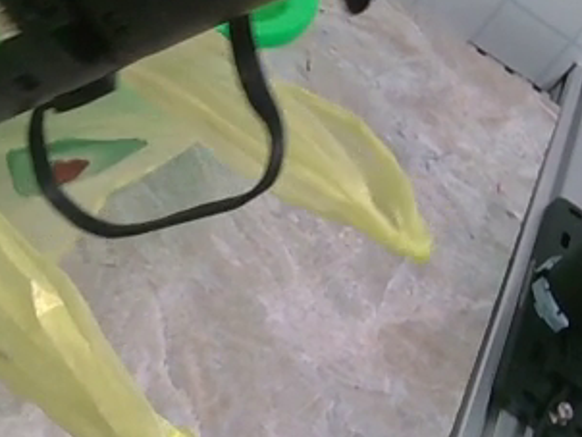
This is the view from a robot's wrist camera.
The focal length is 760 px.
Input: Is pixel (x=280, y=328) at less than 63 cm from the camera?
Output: Yes.
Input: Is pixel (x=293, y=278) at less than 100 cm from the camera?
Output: Yes.
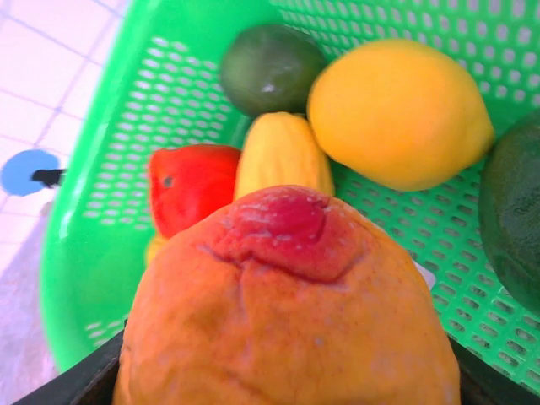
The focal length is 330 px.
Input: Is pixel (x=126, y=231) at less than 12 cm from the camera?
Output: No.
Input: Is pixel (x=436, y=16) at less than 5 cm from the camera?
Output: No.
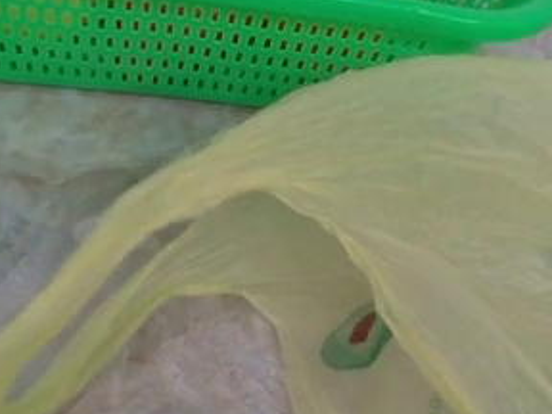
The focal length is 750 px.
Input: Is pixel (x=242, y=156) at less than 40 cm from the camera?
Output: Yes.
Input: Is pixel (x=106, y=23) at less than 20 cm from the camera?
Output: No.
